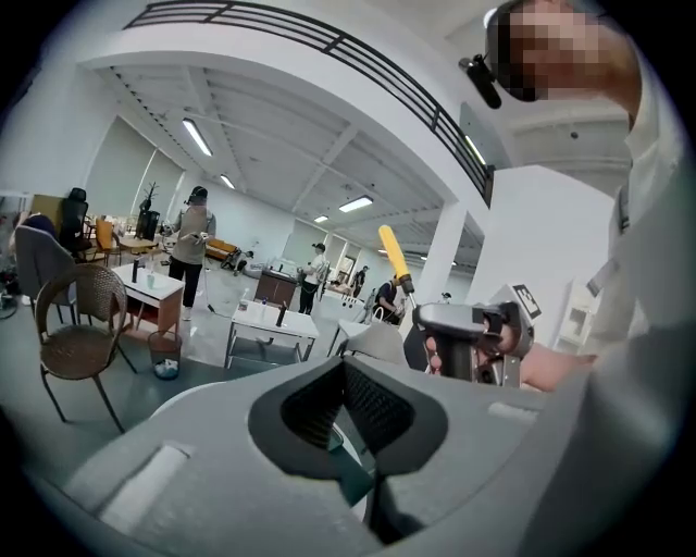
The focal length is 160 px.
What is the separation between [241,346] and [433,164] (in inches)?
100.42

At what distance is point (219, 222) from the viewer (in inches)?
170.09

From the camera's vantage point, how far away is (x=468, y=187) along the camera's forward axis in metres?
1.693

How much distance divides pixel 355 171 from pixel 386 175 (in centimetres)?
50.9

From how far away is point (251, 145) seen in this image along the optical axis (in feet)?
7.396

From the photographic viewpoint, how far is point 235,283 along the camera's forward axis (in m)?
3.704

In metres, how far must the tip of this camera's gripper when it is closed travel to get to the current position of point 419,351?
1.322

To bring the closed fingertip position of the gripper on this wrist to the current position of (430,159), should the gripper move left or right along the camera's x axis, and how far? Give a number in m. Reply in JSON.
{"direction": "right", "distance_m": 0.883}

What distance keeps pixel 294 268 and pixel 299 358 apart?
4.014m

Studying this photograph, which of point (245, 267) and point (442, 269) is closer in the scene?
point (442, 269)

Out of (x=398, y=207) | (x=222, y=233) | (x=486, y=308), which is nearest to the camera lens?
(x=486, y=308)

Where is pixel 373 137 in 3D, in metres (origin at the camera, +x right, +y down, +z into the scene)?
(0.289, -1.286, 1.263)

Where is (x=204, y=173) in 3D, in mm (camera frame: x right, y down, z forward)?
(-4285, -3159, 3723)

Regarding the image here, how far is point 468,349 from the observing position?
5.67 inches

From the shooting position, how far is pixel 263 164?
2903mm

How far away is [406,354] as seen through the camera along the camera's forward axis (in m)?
1.248

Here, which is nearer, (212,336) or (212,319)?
(212,336)

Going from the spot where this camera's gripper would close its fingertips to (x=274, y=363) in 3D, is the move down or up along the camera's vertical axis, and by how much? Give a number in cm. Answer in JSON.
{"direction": "down", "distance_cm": 70.8}

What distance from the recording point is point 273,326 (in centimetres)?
117.2

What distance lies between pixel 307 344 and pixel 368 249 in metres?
4.314

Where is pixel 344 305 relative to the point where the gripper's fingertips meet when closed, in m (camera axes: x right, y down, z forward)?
(0.028, 0.727, 4.046)

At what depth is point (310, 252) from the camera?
534.0cm

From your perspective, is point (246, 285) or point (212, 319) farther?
point (246, 285)

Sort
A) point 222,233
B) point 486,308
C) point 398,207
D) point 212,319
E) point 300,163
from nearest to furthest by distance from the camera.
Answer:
point 486,308 → point 212,319 → point 300,163 → point 398,207 → point 222,233

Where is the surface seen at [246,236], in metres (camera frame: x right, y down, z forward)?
(-3.034, -1.203, 4.685)

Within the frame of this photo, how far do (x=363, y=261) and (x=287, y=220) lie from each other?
9.300 feet

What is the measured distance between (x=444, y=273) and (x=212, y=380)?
2.427 m
